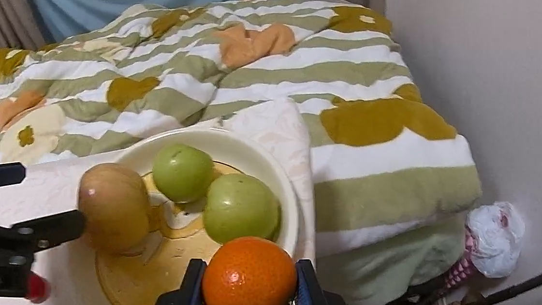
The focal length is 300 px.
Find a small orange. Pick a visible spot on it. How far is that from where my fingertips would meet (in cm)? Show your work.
Where the fingertips would meet: pixel (251, 276), depth: about 12.9 cm
Small orange: pixel (248, 282), depth: about 9.4 cm
Forward = object depth - fingertip depth = 9.4 - 12.9 = -3.5 cm
Right of the fingertips: about -0.1 cm
Down from the fingertips: about -0.8 cm
Straight-line distance = sqrt(forward^2 + right^2 + down^2) = sqrt((-3.5)^2 + (-0.1)^2 + (-0.8)^2) = 3.6 cm
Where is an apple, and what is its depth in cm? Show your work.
Location: (243, 207)
Opposite edges: (205, 208), (279, 208)
Apparent size = 279 - 205 = 74 px
Actual size: about 5.2 cm
Distance from the camera = focal length * actual size / apparent size = 300 * 5.2 / 74 = 21.1 cm
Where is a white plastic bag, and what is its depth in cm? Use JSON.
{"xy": [495, 227], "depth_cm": 44.5}
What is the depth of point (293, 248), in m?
0.194
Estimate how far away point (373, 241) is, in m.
0.408
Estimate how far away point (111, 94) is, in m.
0.674
